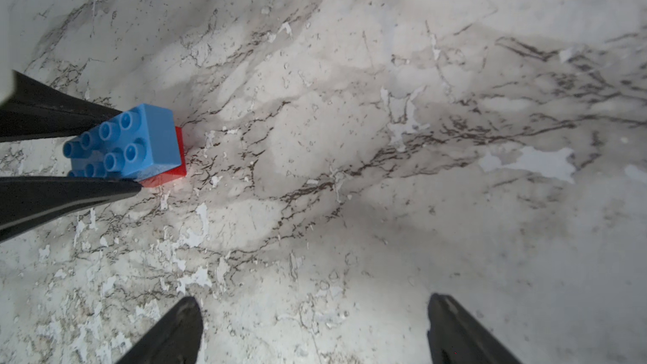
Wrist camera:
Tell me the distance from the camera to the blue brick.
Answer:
Looks like 146 mm.
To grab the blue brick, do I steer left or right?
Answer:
The blue brick? left.
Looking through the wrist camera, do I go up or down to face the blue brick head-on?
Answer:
In the picture, up.
